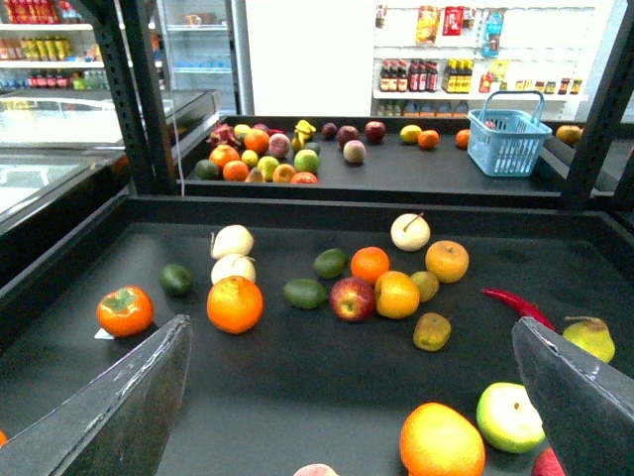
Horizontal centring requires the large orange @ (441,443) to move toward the left.
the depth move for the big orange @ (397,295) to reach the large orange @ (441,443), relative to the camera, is closer
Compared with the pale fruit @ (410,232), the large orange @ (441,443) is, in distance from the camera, closer.
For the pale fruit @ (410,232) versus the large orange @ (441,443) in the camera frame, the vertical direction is up.
